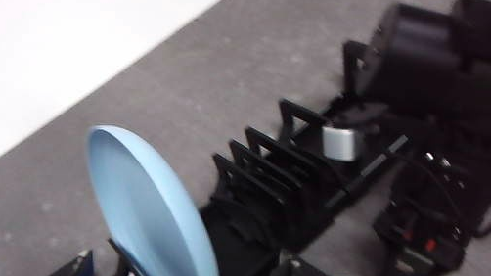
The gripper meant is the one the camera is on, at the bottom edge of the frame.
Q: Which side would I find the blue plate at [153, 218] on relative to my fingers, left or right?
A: left
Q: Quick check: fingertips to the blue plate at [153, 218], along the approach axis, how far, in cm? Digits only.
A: 27.0
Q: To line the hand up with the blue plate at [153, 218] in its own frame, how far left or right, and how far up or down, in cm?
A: left by 3.1, down by 11.6
